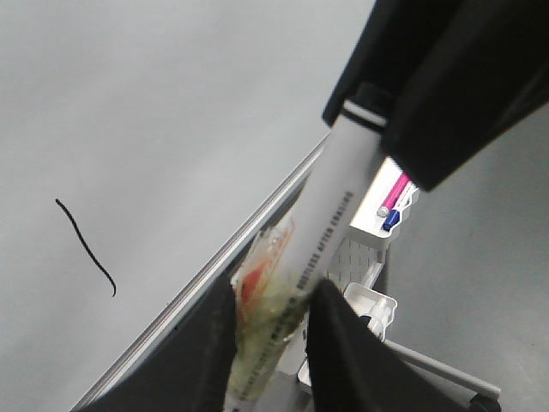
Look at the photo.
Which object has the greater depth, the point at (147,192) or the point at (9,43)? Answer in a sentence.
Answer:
The point at (147,192) is the farther one.
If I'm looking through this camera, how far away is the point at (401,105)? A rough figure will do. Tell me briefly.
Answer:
Maybe 4 inches.
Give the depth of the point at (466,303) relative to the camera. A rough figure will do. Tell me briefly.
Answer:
49 inches.
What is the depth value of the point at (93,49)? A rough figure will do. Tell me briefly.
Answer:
Roughly 8 inches.
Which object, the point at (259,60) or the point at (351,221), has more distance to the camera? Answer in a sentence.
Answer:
I think the point at (259,60).
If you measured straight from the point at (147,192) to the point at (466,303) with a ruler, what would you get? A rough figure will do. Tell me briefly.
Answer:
47 inches or so.
